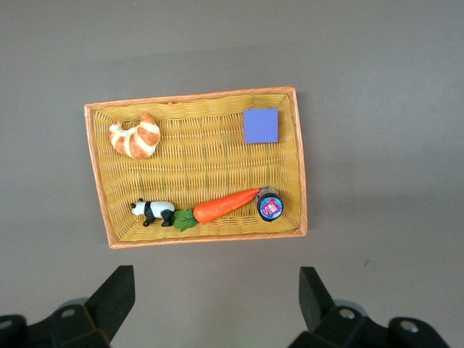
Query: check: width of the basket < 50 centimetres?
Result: yes
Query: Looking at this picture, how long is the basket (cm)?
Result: 39.3 centimetres
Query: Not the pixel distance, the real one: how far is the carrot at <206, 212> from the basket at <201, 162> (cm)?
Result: 10.3 centimetres
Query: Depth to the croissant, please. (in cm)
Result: 53.4 centimetres
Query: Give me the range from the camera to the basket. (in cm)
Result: 58.5 centimetres
